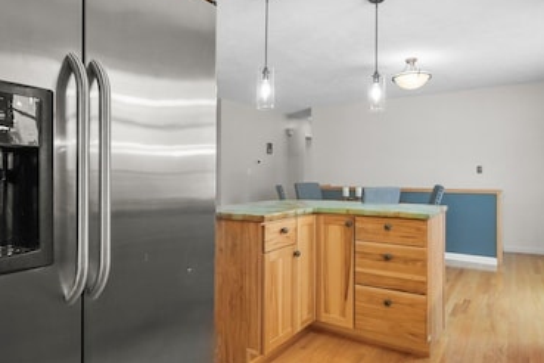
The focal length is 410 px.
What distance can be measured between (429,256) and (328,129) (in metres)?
5.39

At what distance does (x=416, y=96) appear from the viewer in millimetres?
6689

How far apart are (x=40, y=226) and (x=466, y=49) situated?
4.38 meters

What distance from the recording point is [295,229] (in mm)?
2562

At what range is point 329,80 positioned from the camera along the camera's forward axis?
5.59m

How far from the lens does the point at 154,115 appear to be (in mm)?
1010

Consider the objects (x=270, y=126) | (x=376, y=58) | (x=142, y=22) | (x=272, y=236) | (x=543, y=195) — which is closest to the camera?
(x=142, y=22)

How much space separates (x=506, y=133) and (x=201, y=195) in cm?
607

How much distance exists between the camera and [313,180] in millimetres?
8018

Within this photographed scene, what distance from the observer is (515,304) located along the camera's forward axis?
356 centimetres

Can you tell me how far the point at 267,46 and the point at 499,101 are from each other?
3.89m

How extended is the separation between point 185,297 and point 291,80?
15.8ft

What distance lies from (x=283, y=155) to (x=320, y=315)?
6.33 m

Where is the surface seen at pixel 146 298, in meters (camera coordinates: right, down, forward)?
(-0.31, 0.29, 1.01)

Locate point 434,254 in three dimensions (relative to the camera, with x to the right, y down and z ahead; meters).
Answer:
(1.00, 0.45, 2.59)

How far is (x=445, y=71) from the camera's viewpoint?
5.09 metres

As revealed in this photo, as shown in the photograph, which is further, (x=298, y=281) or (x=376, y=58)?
(x=376, y=58)

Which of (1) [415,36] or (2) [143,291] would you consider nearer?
(2) [143,291]

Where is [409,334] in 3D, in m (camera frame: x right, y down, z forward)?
(0.82, 0.91, 2.51)

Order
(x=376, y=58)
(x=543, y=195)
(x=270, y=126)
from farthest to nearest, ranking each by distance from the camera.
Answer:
(x=270, y=126) → (x=543, y=195) → (x=376, y=58)

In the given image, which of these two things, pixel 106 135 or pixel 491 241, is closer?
pixel 106 135

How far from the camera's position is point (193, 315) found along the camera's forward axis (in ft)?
3.83

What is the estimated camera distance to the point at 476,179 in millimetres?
6272
